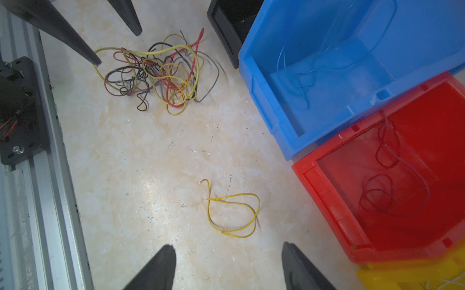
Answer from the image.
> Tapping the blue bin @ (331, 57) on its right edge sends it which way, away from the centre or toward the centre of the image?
toward the centre
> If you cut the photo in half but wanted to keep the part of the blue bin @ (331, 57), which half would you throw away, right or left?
left
